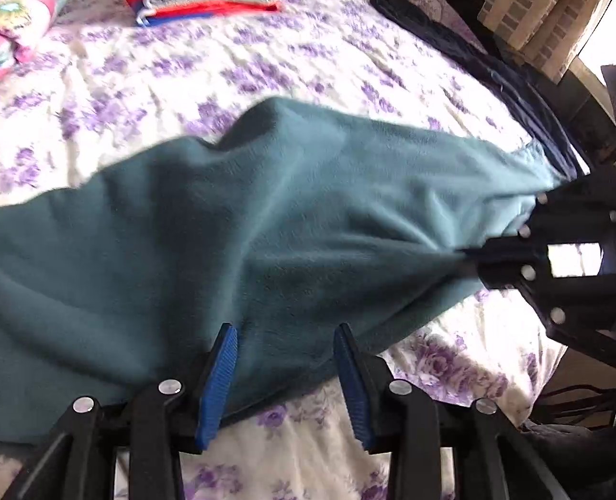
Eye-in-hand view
Prompt: How far away does the dark navy garment near (478, 65) sit from the point where this was shot? (Unit: m) Tell me briefly.
Response: Estimated at 0.407 m.

Prompt: Camera-to-pixel (255, 407) range? (Unit: m) Tell me briefly.
Response: Pixel (255, 407) sits about 0.123 m away.

Prompt: the depth at the teal fleece pants near (201, 243)? (Unit: m) Tell me briefly.
Response: About 0.144 m from the camera.

Prompt: how far between the teal fleece pants near (201, 243) and pixel (78, 224)
(Unit: m) Tell me briefly.
Response: The distance is about 0.075 m.

Prompt: What's the distance to pixel (78, 224) from the camera position? (Unit: m) Tell me briefly.
Response: It's about 0.127 m away.

Prompt: Say which is more distant from the camera: pixel (93, 200) or the flowered bedspread near (286, 481). Tell me briefly.
Response: The farther one is pixel (93, 200).

Prompt: Of pixel (500, 201) and pixel (131, 365), which is a longer way from the camera? Tell me briefly.
Response: That would be pixel (500, 201).

